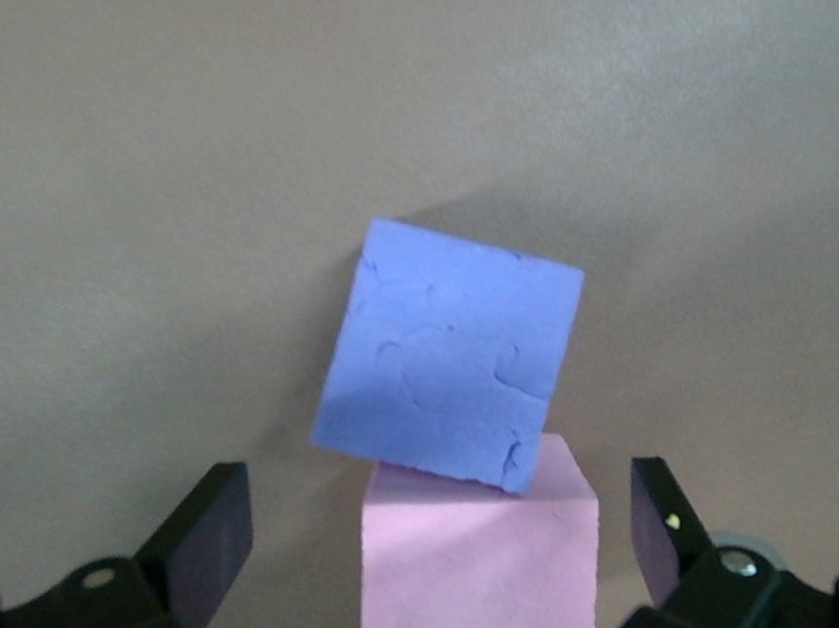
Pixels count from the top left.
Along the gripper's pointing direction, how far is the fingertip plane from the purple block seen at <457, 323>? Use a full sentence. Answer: In the gripper's forward direction, the gap from the tips to the purple block seen at <457, 323> measures 1.4 cm.
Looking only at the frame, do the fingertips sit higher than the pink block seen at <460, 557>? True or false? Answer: True.
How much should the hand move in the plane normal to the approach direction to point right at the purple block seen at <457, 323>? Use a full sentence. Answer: The alignment correction needed for the purple block seen at <457, 323> in the gripper's own frame is 0.3 cm to the right and 3.4 cm up.
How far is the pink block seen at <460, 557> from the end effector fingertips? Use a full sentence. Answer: From the end effector fingertips to the pink block seen at <460, 557> it is 3.1 cm.
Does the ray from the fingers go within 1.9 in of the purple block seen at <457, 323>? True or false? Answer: True.
